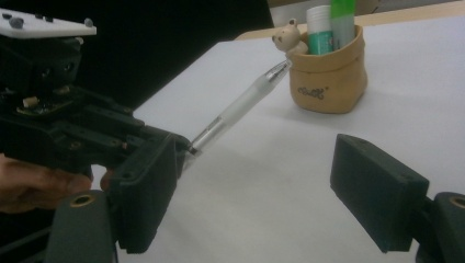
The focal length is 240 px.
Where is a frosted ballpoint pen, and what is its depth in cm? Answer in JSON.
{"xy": [263, 84], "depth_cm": 14.5}
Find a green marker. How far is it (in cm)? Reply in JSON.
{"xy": [338, 24], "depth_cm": 24.1}
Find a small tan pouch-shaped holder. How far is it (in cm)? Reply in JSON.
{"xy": [328, 78], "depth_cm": 24.3}
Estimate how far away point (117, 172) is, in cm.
6.9
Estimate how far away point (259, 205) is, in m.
0.225
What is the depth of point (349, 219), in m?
0.182
